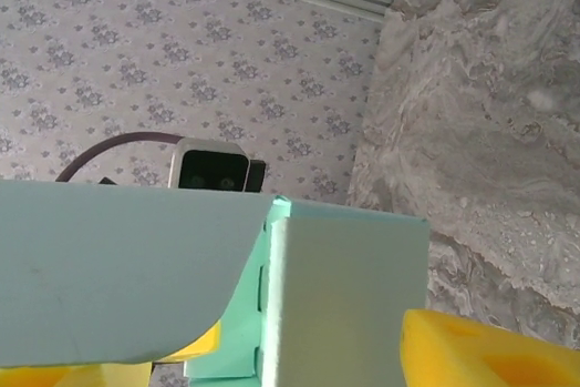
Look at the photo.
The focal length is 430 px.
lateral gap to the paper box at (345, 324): Right by 0.6 inches.
